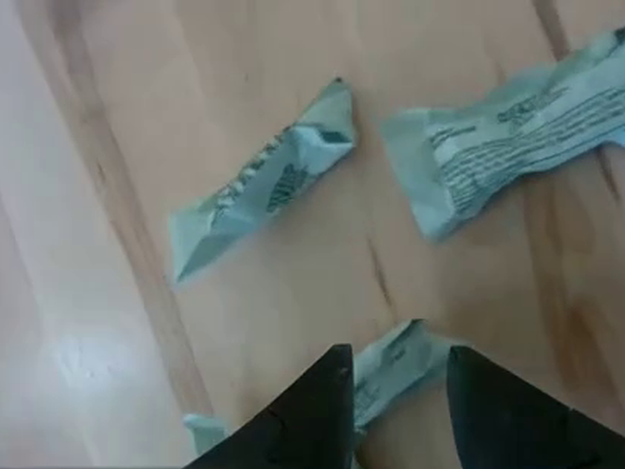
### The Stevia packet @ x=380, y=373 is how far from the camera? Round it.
5 in

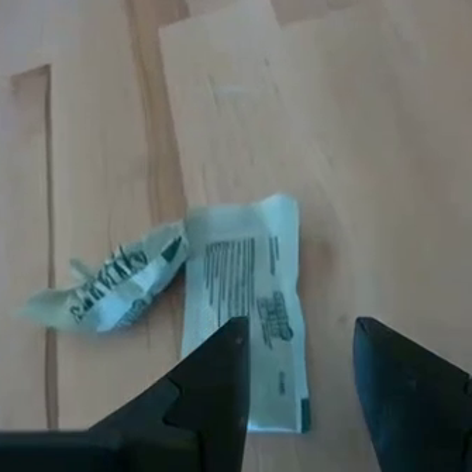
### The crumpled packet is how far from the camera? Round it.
5 in

